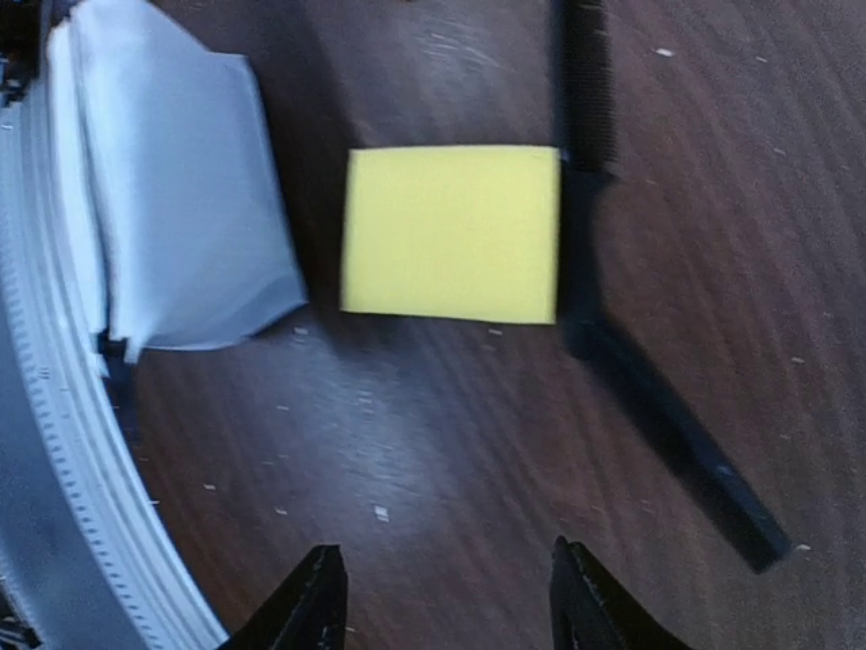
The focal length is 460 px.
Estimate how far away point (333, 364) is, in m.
0.226
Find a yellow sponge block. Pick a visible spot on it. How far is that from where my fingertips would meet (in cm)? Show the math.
Where the fingertips would meet: pixel (447, 568), depth ≈ 9.2 cm
Yellow sponge block: pixel (452, 226), depth ≈ 17.6 cm
Forward = object depth - fingertip depth = 17.6 - 9.2 = 8.4 cm
Right of the fingertips ≈ 0.3 cm
Down from the fingertips ≈ -9.1 cm
Distance = sqrt(forward^2 + right^2 + down^2) = sqrt(8.4^2 + 0.3^2 + (-9.1)^2) = 12.4 cm
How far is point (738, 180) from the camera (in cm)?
17.5
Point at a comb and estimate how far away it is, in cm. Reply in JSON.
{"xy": [659, 413], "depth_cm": 18.9}
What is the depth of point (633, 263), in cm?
19.0
